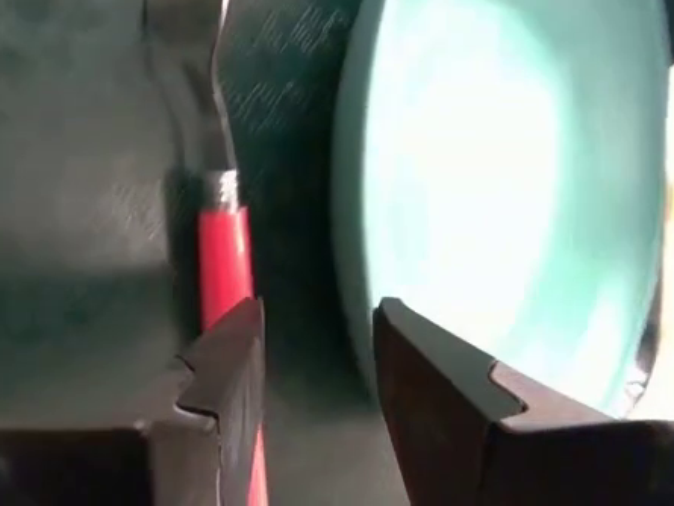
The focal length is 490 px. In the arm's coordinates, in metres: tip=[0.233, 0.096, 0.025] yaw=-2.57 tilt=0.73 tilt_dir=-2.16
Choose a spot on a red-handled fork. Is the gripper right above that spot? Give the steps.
Red-handled fork: pixel (224, 256)
Going straight down, the gripper lands at: (230, 296)
Gap right in the image ≈ -0.007 m
Gap up in the image ≈ 0.013 m
Image right, in the arm's axes = (cos(yaw), sin(yaw)) = (cos(-2.57), sin(-2.57)) = (-0.841, -0.541)
Image up, in the arm's axes = (-sin(yaw), cos(yaw)) = (0.541, -0.841)
Move = gap right · image right + gap up · image up = -0.007 · (-0.841, -0.541) + 0.013 · (0.541, -0.841) = (0.013, -0.007) m
Goal = tip + move = (0.233, 0.096) + (0.013, -0.007) = (0.246, 0.089) m
Distance to move = √(0.013² + (-0.007)²) = 0.015 m
Lined up (within 0.02 m)? 0.015 < 0.02, so yes
